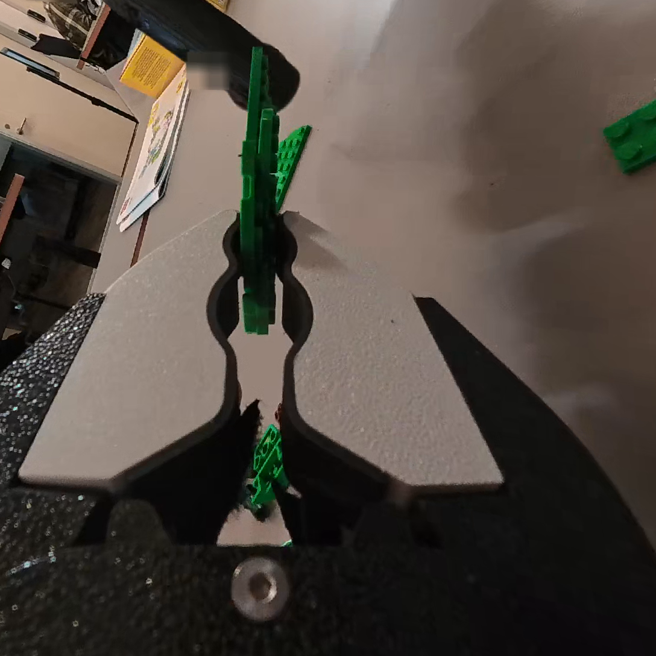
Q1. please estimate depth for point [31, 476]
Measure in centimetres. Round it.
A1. I'd say 6 cm.

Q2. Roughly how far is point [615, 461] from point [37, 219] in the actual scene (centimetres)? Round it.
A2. About 439 cm, straight-line.

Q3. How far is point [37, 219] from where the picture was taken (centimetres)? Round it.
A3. Looks like 362 cm.

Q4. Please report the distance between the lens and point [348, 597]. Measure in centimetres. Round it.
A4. Looks like 5 cm.

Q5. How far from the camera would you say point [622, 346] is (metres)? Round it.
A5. 0.14 m or so.

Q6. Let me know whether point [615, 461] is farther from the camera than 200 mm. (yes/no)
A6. No.

